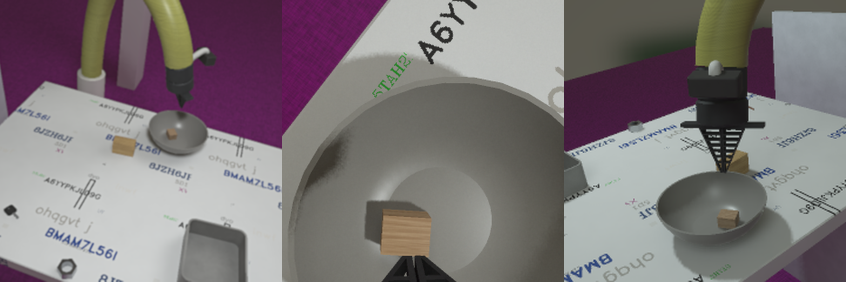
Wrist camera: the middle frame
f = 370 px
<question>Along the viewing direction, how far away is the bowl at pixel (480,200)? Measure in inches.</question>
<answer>approx. 9.0 in</answer>
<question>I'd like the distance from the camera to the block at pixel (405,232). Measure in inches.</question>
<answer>approx. 8.0 in</answer>
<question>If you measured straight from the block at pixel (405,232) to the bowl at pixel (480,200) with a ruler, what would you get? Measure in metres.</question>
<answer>approx. 0.053 m</answer>
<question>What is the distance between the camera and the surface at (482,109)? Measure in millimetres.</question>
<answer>approx. 201 mm</answer>
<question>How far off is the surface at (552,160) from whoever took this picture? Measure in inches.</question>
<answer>approx. 8.1 in</answer>
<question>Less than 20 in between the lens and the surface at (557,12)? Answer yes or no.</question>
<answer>yes</answer>
